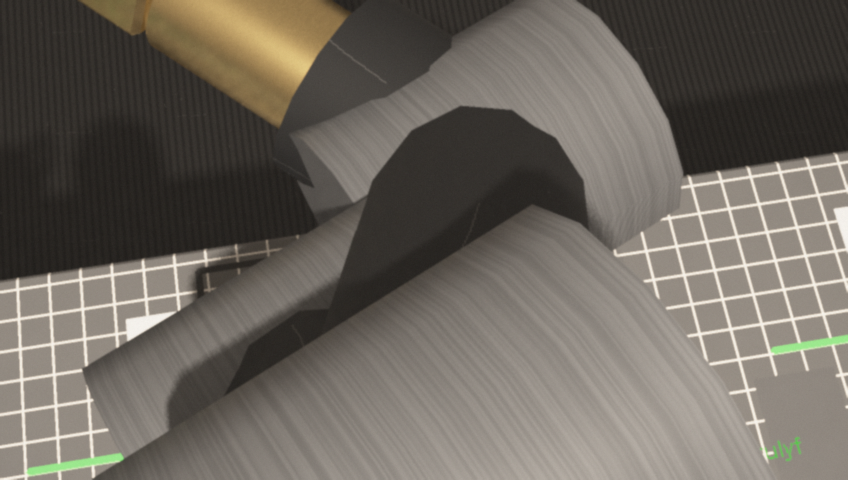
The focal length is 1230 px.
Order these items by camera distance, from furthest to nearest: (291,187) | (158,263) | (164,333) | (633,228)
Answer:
(291,187), (158,263), (633,228), (164,333)

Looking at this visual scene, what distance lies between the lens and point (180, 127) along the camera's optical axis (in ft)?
5.576

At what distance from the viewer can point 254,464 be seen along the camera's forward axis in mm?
237

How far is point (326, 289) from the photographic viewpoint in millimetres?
366

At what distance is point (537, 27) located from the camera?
0.448m

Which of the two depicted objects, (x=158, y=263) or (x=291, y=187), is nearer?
(x=158, y=263)

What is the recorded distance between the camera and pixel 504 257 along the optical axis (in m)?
0.261

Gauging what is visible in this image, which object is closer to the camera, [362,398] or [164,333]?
[362,398]

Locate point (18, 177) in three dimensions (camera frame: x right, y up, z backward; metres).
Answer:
(-0.553, 0.085, -1.671)

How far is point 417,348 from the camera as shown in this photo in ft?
0.809

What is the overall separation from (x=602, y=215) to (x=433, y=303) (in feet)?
0.649

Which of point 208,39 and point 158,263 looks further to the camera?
point 158,263

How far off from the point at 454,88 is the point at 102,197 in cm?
130.3

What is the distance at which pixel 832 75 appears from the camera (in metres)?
1.729

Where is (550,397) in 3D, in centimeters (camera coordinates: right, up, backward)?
(2.4, -3.0, -23.5)

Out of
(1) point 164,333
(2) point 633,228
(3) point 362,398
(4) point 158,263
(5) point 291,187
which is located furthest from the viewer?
(5) point 291,187

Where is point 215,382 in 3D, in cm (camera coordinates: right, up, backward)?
(-6.0, -4.1, -35.2)

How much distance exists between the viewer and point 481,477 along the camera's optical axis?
0.752 feet

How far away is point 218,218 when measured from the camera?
164.8cm

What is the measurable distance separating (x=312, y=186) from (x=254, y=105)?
0.040 meters

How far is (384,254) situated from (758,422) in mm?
317

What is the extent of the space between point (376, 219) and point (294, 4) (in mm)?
135
